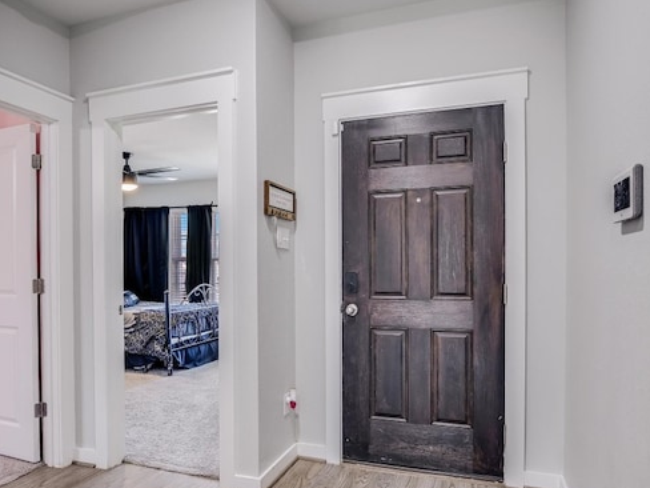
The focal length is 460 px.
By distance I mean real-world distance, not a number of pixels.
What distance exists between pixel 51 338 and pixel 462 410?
7.78 ft

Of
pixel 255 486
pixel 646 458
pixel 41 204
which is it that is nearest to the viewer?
pixel 646 458

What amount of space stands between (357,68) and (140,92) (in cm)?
125

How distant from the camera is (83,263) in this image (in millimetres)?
2709

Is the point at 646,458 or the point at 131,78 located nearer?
the point at 646,458

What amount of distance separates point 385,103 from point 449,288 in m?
1.11

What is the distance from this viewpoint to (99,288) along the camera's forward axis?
2659mm

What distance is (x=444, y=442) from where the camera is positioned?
249 cm

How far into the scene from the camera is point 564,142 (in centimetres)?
243

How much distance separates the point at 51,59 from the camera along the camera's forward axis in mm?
2717

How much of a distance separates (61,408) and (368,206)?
2142 mm

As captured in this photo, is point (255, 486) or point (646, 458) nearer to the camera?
point (646, 458)

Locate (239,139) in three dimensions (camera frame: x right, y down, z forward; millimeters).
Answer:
(-447, -538, 2433)

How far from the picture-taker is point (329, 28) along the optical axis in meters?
2.86

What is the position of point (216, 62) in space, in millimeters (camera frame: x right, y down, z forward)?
(-575, -955, 2501)

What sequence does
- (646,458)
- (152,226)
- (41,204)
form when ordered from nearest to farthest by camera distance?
(646,458), (41,204), (152,226)

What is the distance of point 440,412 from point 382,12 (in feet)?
7.52

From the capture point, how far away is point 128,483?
242 centimetres

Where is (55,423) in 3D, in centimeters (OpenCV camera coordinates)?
(-158, 105, 262)

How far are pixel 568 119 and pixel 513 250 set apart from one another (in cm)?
70

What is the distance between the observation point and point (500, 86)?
2.52m

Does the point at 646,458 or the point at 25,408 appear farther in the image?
the point at 25,408

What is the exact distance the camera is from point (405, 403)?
257 cm
